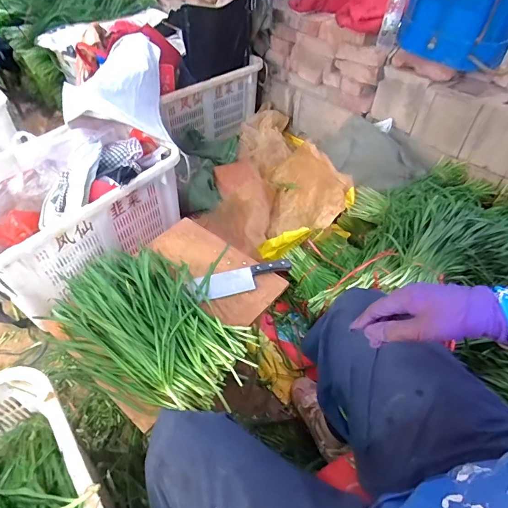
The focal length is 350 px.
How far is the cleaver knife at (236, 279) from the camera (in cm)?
84.8
